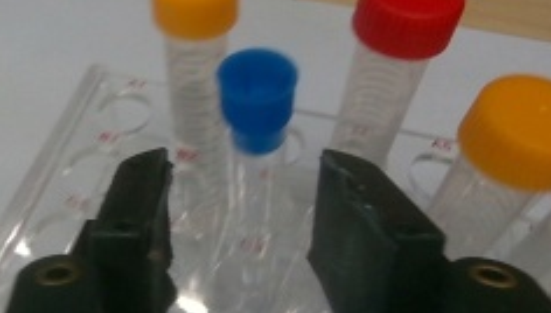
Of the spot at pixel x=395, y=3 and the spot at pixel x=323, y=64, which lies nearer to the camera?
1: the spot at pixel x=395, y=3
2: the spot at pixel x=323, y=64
1

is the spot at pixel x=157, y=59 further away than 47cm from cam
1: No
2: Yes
1

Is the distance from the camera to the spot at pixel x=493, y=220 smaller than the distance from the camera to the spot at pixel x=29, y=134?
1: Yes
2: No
1

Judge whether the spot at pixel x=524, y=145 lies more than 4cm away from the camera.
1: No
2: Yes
2

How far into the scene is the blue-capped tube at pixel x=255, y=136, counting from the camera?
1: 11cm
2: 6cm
1

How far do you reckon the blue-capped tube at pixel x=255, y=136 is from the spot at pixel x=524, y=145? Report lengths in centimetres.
5cm

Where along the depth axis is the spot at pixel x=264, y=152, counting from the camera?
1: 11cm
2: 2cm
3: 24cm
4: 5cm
1

